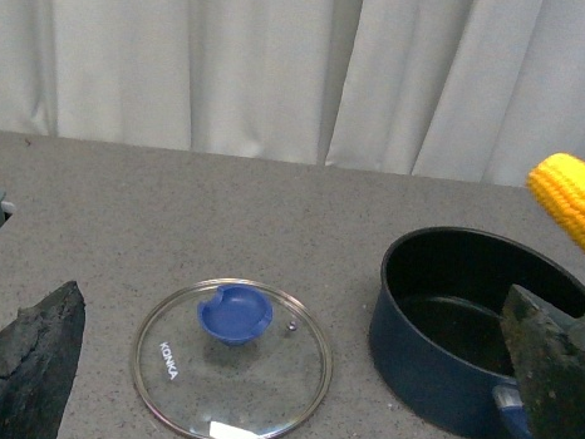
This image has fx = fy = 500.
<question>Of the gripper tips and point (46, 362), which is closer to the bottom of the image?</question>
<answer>Point (46, 362).</answer>
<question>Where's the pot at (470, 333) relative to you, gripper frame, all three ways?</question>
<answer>Right: 20.1 centimeters; down: 26.4 centimeters; forward: 26.3 centimeters.</answer>
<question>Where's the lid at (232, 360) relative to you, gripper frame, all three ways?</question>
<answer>Left: 1.8 centimeters; down: 25.8 centimeters; forward: 22.5 centimeters.</answer>
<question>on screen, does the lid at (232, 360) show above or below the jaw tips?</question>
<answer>Below.</answer>
